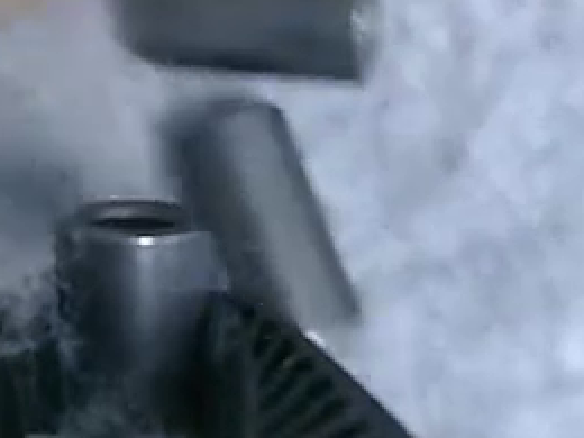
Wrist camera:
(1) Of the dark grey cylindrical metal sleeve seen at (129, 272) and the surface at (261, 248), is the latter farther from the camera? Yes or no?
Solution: Yes.
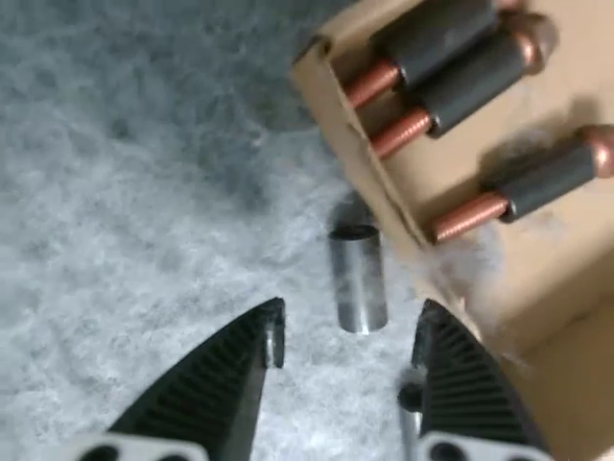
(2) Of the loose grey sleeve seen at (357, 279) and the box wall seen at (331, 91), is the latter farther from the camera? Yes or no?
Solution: No.
